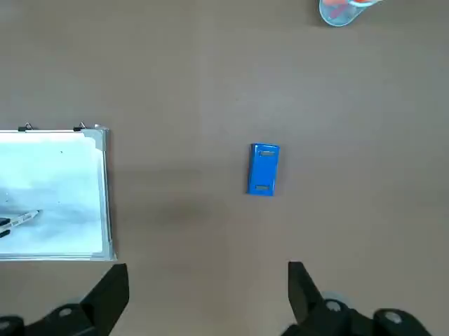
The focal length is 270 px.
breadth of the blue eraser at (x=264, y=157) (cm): 5.8
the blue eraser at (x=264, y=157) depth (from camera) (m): 0.558
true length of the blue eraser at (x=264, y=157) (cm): 10.7
